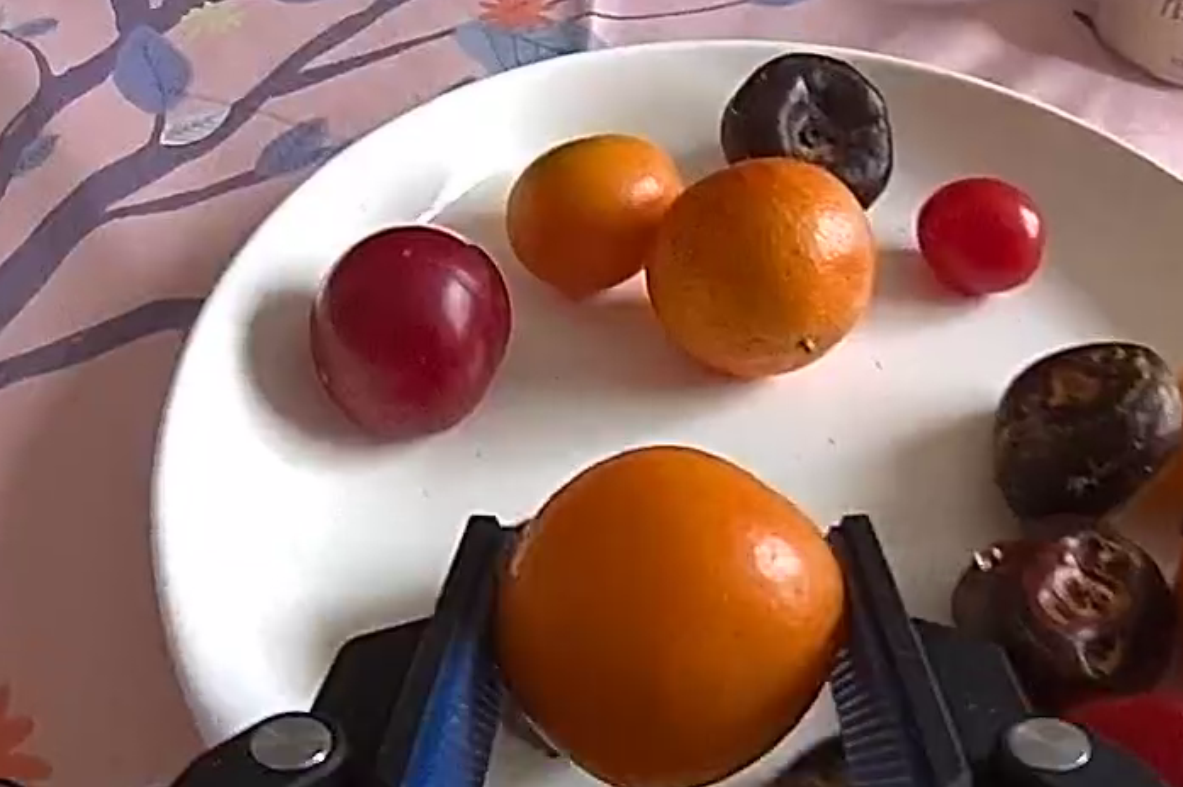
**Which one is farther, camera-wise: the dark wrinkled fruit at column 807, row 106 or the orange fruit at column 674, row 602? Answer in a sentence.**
Given the dark wrinkled fruit at column 807, row 106 and the orange fruit at column 674, row 602, the farther one from the lens is the dark wrinkled fruit.

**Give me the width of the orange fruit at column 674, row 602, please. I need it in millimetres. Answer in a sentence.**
The span of the orange fruit at column 674, row 602 from edge to edge is 34 millimetres.

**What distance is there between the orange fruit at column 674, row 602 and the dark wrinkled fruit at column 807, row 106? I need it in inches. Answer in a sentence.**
The orange fruit at column 674, row 602 and the dark wrinkled fruit at column 807, row 106 are 7.1 inches apart.

